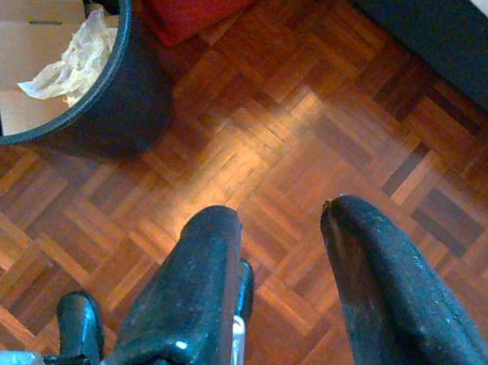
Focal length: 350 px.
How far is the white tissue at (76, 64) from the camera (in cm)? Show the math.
Physical size ≈ 14.6 cm
Edges: (41, 98), (114, 28)
Size in pixels = √((114 − 41)² + (98 − 28)²) = 101 px
Depth = focal length × physical size ÷ size in pixels = 350 × 14.6 ÷ 101 = 50.6 cm
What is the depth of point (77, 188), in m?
0.67
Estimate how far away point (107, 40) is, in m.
0.52
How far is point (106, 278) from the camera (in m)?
0.67
